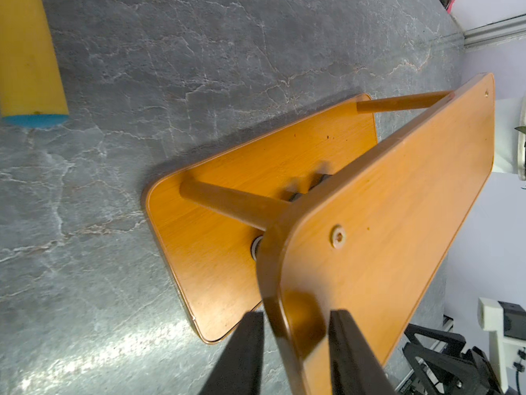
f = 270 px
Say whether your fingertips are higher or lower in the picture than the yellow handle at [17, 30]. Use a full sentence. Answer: In the picture, the fingertips appear lower than the yellow handle at [17, 30].
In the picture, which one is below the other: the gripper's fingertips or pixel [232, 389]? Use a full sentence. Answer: In the picture, pixel [232, 389] is below the gripper's fingertips.
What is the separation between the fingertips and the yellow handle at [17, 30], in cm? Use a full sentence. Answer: The gap between the jaw tips and the yellow handle at [17, 30] is about 17.1 centimeters.
